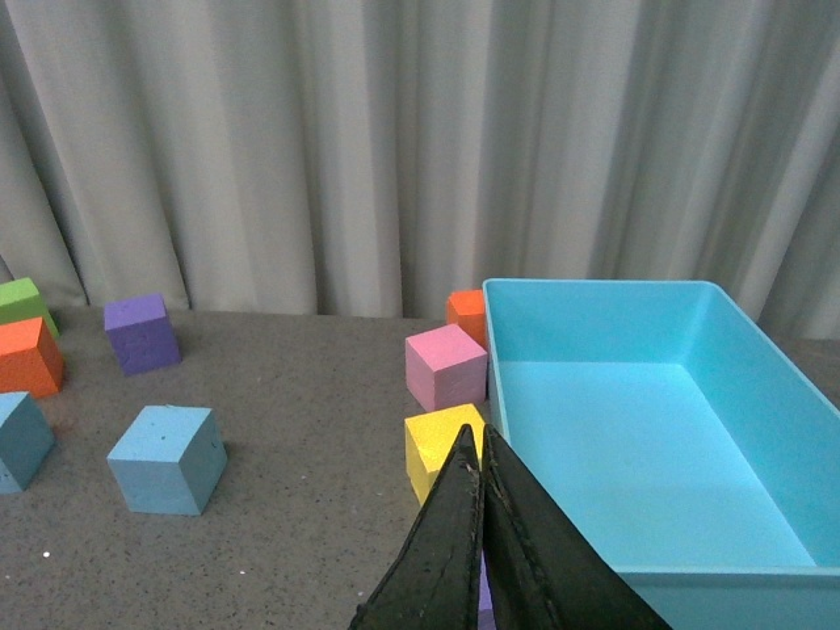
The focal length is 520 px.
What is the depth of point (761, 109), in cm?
56.3
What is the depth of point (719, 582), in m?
0.268
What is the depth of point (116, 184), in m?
0.591
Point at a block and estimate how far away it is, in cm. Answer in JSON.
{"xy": [167, 462], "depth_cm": 38.0}
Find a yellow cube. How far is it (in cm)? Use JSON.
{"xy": [429, 432], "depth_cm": 40.6}
